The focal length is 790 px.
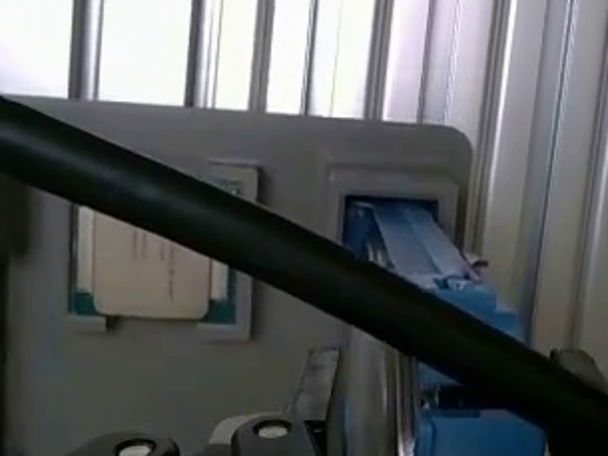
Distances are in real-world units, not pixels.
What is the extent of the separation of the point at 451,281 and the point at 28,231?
179 mm

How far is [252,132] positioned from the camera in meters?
0.27

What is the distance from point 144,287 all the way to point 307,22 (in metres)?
0.10

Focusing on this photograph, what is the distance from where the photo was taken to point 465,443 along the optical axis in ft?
0.38

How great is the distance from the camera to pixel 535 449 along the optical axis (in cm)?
11.7

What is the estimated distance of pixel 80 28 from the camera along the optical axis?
0.885 ft

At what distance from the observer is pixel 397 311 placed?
8.0cm

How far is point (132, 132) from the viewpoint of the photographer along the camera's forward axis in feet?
0.87

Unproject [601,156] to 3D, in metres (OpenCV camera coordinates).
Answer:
(0.105, -0.025, 0.267)

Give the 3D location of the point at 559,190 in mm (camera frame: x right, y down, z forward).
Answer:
(90, -13, 269)

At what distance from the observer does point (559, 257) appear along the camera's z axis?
0.897ft

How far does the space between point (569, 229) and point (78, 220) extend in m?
0.17

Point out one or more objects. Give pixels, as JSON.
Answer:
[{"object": "disk", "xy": [447, 387]}]

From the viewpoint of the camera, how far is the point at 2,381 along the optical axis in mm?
283

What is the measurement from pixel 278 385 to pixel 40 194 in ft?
0.34
